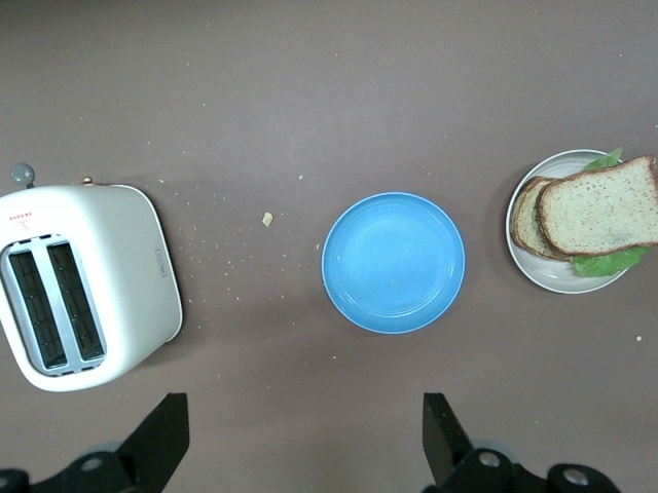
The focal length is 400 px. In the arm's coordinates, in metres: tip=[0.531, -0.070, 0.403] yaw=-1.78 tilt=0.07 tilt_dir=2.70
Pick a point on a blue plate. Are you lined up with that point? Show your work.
Blue plate: pixel (394, 262)
Going straight down, the gripper lands at: (329, 251)
Error right in the image ≈ 0.091 m
Error up in the image ≈ -0.020 m
Image right, in the arm's axes = (cos(yaw), sin(yaw)) = (cos(-1.78), sin(-1.78)) = (-0.208, -0.978)
Image up, in the arm's axes = (-sin(yaw), cos(yaw)) = (0.978, -0.208)
Move = error right × image right + error up × image up = 0.091 × (-0.208, -0.978) + (-0.020) × (0.978, -0.208) = (-0.038, -0.085) m
Target = tip + move = (0.531, -0.070) + (-0.038, -0.085) = (0.493, -0.155) m
Distance to move = √((-0.038)² + (-0.085)²) = 0.093 m
Lined up (within 0.02 m)? 0.093 ≥ 0.02, so no
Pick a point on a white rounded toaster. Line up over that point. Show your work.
White rounded toaster: pixel (89, 298)
Going straight down, the gripper lands at: (329, 251)
Error right in the image ≈ -0.247 m
Error up in the image ≈ -0.021 m
Image right, in the arm's axes = (cos(yaw), sin(yaw)) = (cos(-1.78), sin(-1.78)) = (-0.208, -0.978)
Image up, in the arm's axes = (-sin(yaw), cos(yaw)) = (0.978, -0.208)
Move = error right × image right + error up × image up = -0.247 × (-0.208, -0.978) + (-0.021) × (0.978, -0.208) = (0.031, 0.246) m
Target = tip + move = (0.531, -0.070) + (0.031, 0.246) = (0.562, 0.176) m
Distance to move = √(0.031² + 0.246²) = 0.248 m
Already lined up (within 0.02 m)? 0.248 ≥ 0.02, so no
